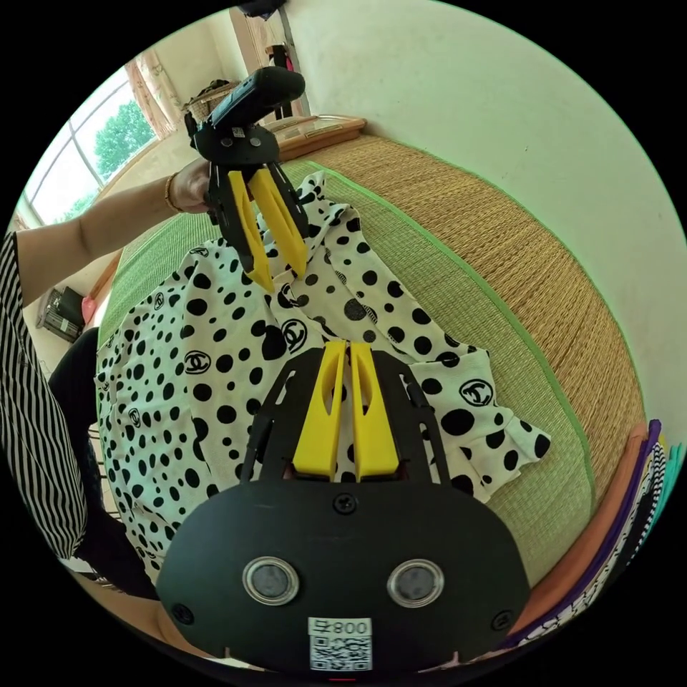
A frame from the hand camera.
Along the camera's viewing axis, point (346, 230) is 321 millimeters out.
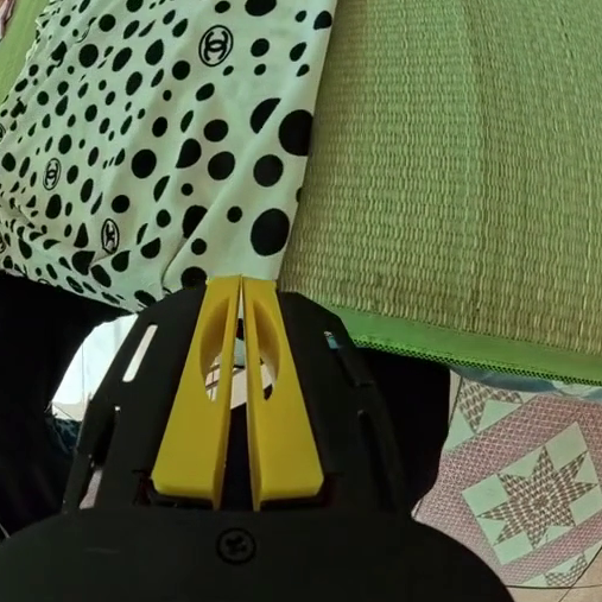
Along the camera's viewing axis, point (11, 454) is 317 millimeters out.
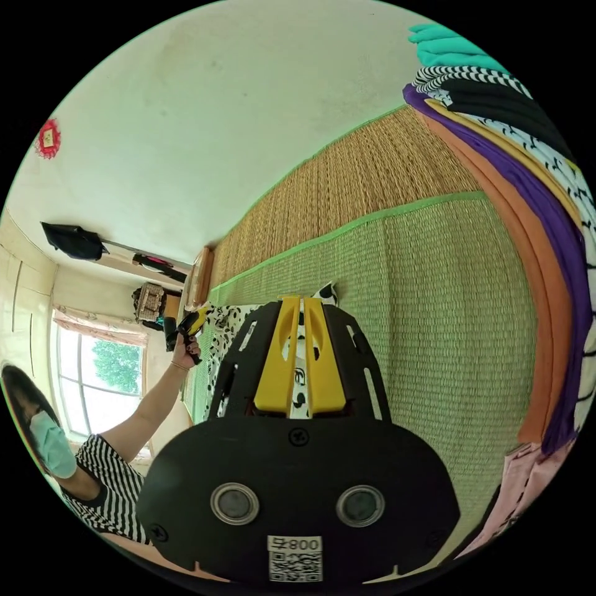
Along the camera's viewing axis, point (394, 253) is 235 millimeters out.
